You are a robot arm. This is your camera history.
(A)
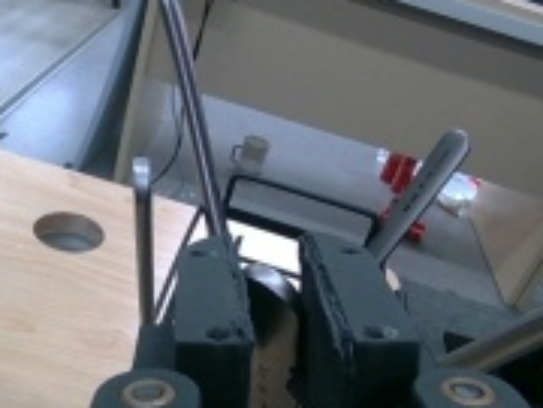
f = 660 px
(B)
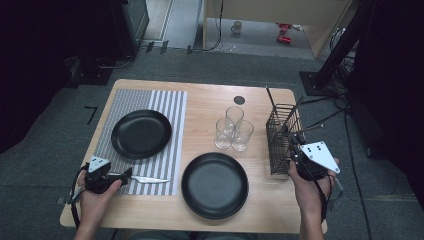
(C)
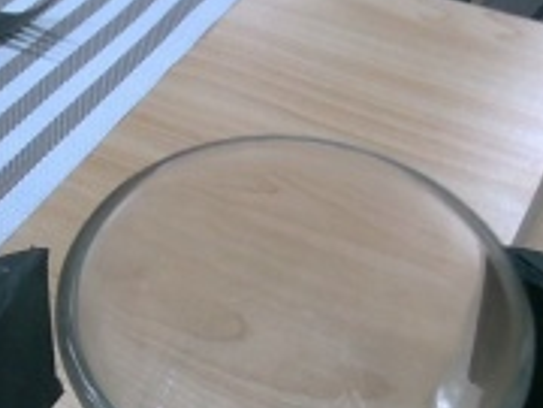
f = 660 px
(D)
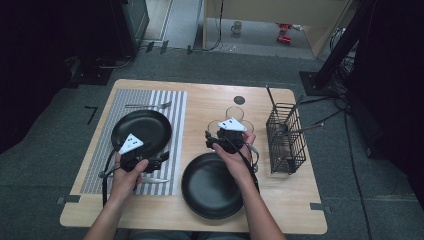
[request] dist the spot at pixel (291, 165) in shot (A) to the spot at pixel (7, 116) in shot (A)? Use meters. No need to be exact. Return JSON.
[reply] {"estimate_m": 0.9}
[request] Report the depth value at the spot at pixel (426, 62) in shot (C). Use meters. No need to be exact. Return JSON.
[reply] {"estimate_m": 0.3}
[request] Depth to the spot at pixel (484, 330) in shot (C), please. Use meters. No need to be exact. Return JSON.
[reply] {"estimate_m": 0.1}
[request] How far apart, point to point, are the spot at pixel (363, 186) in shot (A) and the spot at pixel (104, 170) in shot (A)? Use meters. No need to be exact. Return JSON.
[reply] {"estimate_m": 0.9}
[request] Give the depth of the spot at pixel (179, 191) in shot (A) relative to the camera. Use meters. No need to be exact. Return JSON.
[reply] {"estimate_m": 1.9}
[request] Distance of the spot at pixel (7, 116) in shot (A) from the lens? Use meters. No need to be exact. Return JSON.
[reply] {"estimate_m": 2.0}
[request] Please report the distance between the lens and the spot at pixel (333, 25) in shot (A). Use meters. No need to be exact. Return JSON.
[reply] {"estimate_m": 1.6}
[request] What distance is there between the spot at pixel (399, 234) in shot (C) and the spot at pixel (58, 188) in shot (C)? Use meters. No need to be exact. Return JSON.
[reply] {"estimate_m": 0.2}
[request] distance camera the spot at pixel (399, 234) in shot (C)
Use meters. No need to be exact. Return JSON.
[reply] {"estimate_m": 0.1}
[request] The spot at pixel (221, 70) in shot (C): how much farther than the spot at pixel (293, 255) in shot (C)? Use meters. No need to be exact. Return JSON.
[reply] {"estimate_m": 0.2}
